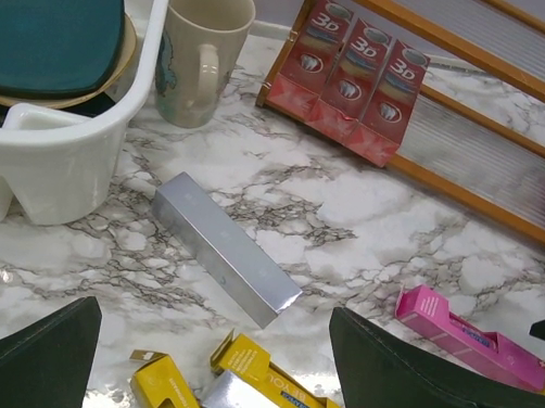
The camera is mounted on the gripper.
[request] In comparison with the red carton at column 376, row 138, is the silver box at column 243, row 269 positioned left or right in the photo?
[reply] left
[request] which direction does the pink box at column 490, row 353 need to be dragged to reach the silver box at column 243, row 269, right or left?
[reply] left
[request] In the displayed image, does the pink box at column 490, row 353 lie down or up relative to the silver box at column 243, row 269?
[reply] down
